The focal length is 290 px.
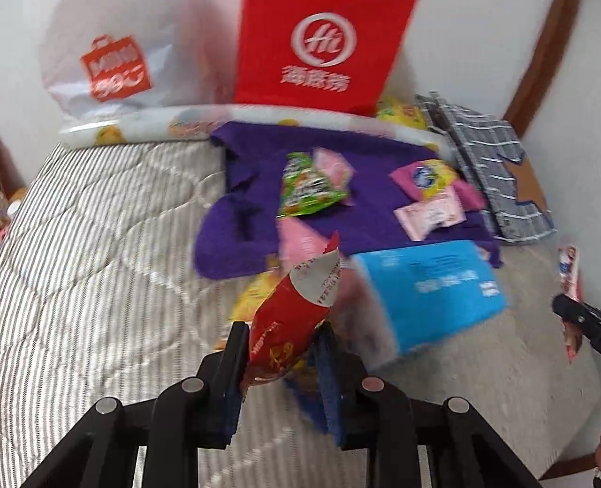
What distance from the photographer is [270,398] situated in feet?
0.625

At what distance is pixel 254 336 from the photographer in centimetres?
9.8

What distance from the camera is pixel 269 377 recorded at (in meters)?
0.099

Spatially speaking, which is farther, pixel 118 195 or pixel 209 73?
pixel 209 73

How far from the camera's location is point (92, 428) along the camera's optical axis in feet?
0.152

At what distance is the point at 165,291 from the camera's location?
8.89 inches

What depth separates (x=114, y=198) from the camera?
10.88 inches

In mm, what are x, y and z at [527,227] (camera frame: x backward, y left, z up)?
(-408, -416, 35)

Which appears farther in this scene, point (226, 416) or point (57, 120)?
point (57, 120)

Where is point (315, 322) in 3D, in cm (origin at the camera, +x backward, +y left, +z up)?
(-10.4, -0.6, -2.9)

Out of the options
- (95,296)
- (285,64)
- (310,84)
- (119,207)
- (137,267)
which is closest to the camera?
(95,296)

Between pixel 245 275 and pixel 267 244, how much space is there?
0.038m

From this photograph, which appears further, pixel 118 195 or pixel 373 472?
pixel 118 195

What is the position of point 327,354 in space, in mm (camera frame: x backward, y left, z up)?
(-91, -9, -36)

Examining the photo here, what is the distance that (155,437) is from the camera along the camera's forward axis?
48 millimetres

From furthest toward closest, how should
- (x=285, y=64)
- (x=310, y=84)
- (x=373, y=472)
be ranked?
(x=310, y=84)
(x=285, y=64)
(x=373, y=472)

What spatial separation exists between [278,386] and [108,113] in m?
0.392

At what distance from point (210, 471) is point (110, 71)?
0.442 meters

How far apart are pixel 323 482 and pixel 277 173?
0.323 meters

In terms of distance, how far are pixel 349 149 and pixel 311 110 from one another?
0.256ft

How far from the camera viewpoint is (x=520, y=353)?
26.4 cm

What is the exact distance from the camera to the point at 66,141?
0.285 meters

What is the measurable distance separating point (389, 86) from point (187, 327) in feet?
1.842
